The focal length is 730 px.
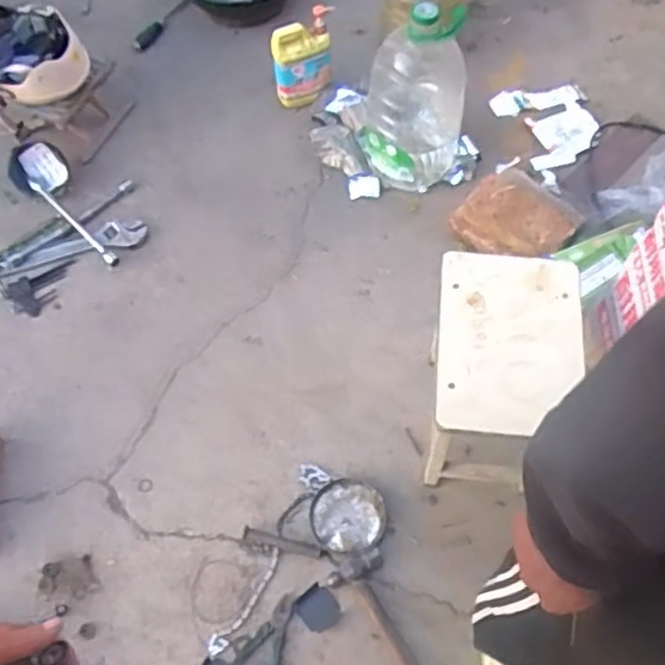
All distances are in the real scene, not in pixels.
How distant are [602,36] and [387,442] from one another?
136.4 cm

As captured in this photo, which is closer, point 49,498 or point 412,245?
point 49,498

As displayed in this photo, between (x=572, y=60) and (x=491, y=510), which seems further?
(x=572, y=60)

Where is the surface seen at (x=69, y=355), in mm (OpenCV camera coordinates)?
(-562, 49, 1574)

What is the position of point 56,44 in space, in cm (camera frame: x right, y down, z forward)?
(-58.8, -61.3, 157.5)

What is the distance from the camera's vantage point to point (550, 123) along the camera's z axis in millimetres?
1909

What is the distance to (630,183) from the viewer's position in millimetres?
1844

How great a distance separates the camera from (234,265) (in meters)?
1.702

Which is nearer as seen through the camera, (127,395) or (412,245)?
(127,395)

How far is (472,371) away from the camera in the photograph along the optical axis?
119.5 cm

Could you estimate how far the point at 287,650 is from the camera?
1301 millimetres

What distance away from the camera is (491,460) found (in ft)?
4.815

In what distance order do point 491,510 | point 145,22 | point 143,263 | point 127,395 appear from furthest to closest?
point 145,22, point 143,263, point 127,395, point 491,510

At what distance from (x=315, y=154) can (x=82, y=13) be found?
2.598 ft

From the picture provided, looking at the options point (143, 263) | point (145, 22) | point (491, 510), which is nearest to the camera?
point (491, 510)

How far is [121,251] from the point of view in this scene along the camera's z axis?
5.549 ft

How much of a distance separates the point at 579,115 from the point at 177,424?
1.297 m

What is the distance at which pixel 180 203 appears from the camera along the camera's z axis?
178.0cm

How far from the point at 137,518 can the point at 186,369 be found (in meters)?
0.316

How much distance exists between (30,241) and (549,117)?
1.322 metres

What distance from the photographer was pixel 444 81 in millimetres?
1686

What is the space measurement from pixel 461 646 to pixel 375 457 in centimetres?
38.2

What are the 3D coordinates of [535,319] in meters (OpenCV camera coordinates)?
(0.338, -0.022, 1.221)
